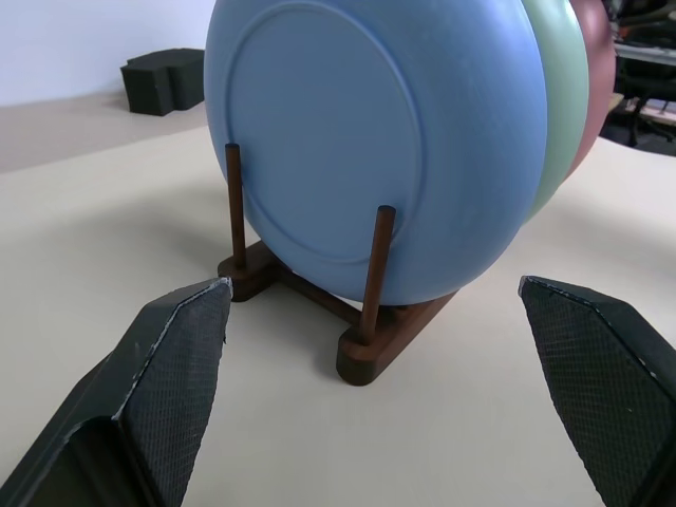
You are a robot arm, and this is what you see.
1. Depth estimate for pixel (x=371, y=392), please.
From the lens, pixel (x=371, y=392) is about 21.3 centimeters away.
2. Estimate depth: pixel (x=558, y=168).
From where the picture was taken, pixel (x=558, y=168) is about 20.3 centimeters away.
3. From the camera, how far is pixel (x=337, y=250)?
Pixel (x=337, y=250) has a depth from the camera of 21.5 centimeters.
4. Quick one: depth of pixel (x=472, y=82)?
Along the camera's viewing axis, pixel (x=472, y=82) is 14.0 centimeters out.
